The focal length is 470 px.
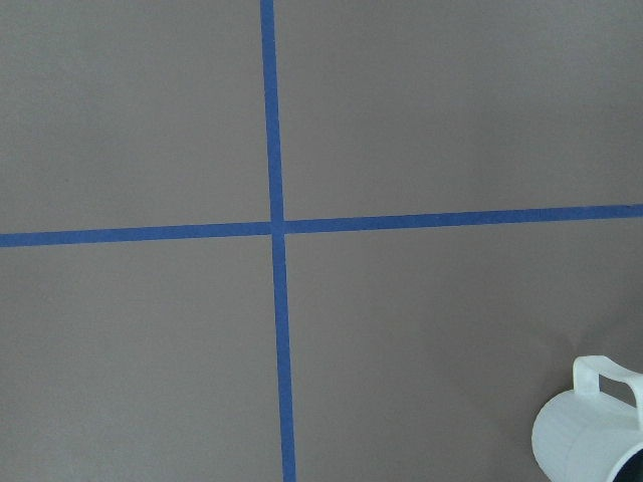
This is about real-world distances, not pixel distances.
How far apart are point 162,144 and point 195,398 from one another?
0.637 ft

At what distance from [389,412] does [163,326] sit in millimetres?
183

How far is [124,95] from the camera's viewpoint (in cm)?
35.3

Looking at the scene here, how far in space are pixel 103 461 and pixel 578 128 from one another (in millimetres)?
440

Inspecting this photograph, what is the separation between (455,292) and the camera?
1.158 ft

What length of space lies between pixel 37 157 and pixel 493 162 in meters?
0.345

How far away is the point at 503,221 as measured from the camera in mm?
353

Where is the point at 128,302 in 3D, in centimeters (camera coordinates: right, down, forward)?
(-14.7, 4.5, 35.4)

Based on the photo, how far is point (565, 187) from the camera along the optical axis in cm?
35.2

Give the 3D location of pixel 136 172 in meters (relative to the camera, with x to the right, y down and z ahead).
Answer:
(-0.140, -0.054, 0.353)

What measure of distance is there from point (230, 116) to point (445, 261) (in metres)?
0.196

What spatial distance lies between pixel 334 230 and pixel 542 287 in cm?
16.3

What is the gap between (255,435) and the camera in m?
0.354

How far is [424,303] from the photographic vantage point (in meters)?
0.353

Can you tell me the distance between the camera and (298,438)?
1.161 feet

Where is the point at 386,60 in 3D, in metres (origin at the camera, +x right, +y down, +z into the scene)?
(0.048, -0.138, 0.353)

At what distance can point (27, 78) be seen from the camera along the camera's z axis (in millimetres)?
353

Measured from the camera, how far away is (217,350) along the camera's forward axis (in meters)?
0.354
